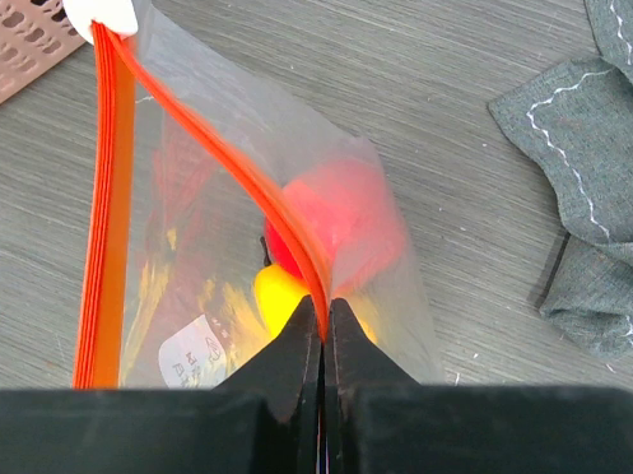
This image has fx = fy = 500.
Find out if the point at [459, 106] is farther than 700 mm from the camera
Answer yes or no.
no

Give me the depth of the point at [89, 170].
Somewhere near 383 mm.

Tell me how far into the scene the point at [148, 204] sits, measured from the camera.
Somewhere near 375 mm.

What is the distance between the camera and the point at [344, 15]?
It's roughly 382 mm from the lens.

